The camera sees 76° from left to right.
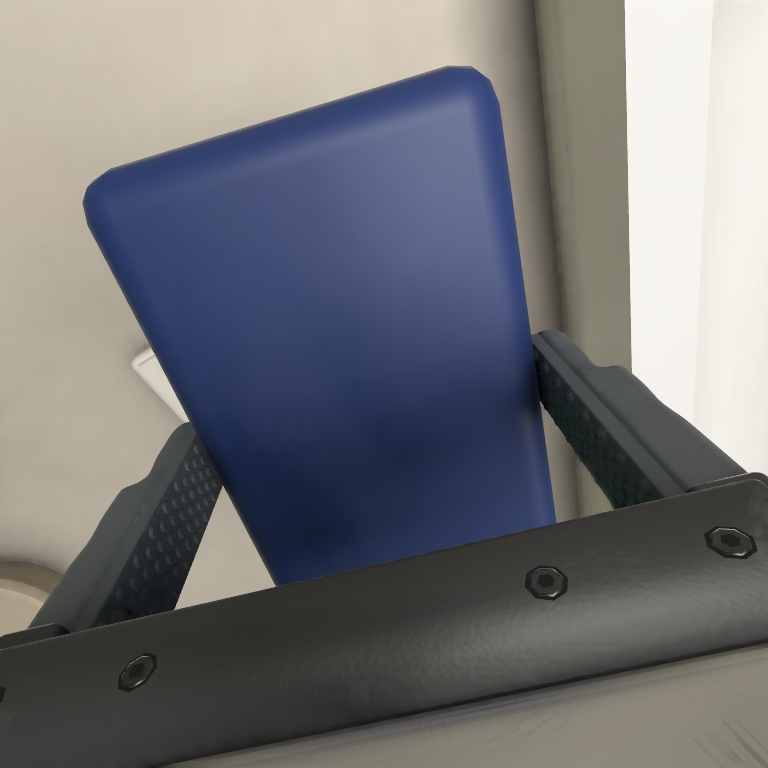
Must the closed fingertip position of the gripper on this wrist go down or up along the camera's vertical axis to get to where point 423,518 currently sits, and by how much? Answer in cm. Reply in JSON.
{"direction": "down", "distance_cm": 3.5}

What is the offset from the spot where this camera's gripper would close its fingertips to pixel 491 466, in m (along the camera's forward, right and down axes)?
(-0.009, 0.036, 0.018)

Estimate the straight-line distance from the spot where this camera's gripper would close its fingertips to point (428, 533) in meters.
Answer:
0.045

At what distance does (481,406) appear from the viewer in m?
0.134

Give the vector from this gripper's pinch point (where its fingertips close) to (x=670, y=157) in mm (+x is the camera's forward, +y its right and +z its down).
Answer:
(36, 115, -94)

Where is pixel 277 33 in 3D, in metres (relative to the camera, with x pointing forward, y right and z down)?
(0.238, -0.052, -0.171)

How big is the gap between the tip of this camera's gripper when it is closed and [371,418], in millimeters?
19

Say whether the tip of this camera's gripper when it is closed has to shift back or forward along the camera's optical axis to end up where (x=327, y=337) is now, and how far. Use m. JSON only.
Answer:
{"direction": "back", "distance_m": 0.029}

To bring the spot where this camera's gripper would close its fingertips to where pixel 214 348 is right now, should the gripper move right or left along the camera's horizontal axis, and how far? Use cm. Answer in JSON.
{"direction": "left", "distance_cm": 3.8}

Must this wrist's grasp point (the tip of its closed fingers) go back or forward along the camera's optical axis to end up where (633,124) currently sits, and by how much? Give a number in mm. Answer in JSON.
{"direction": "forward", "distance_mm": 30}

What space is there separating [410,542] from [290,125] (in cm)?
12.1

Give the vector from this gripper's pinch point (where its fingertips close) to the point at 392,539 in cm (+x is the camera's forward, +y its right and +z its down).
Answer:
(0.2, 0.7, 4.3)

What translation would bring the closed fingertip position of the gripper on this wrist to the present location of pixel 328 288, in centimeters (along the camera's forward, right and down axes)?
(-3.5, -0.9, -2.9)

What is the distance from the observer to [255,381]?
0.419 ft

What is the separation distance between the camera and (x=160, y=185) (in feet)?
0.350

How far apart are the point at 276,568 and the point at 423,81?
5.61 inches

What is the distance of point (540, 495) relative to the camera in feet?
0.493

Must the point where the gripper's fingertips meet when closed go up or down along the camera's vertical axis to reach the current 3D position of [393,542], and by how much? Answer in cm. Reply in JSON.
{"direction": "down", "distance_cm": 4.4}

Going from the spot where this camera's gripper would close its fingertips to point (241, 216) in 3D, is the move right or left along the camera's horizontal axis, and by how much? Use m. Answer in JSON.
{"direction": "left", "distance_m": 0.028}

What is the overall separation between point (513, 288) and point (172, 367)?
8.9 centimetres
